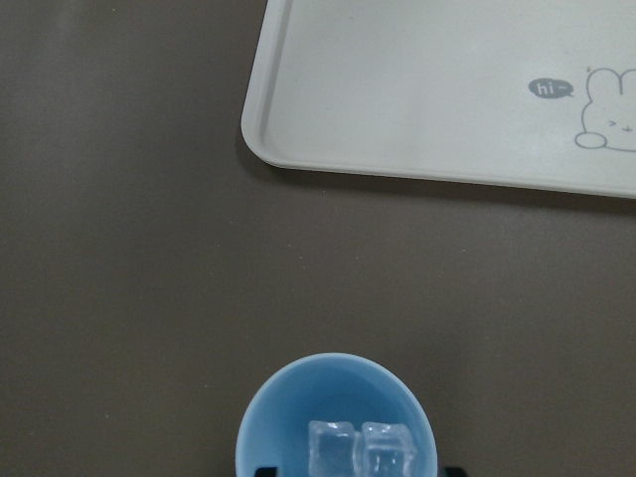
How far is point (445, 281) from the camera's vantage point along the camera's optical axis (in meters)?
0.28

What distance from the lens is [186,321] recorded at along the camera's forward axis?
0.28m

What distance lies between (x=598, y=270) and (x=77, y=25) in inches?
16.49

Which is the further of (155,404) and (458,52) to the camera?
(458,52)

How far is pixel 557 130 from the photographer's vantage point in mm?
297

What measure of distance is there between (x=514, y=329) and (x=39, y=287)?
297 mm

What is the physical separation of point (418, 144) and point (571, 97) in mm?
106

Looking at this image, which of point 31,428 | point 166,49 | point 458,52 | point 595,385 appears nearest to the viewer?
point 595,385

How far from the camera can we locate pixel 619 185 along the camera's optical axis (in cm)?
28.1

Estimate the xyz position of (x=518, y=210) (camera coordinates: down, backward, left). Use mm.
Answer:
(-17, -285, -123)

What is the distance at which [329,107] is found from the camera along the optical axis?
1.051ft

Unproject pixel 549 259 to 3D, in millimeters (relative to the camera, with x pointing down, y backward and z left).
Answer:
(14, -273, -137)

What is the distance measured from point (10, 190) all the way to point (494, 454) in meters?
0.36

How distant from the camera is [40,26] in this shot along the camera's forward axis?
14.71 inches

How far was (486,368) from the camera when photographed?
25.7 centimetres

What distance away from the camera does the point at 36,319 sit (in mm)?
293

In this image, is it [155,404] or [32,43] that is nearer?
[155,404]

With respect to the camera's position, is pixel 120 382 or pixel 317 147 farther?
pixel 317 147

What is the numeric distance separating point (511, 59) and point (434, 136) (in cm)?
8.1

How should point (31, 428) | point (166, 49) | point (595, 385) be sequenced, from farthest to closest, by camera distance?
point (166, 49) > point (31, 428) > point (595, 385)

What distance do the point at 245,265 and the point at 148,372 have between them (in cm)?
8.5

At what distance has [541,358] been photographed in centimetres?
25.6

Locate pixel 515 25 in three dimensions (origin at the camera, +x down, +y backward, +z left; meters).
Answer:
(-0.151, -0.327, -0.140)
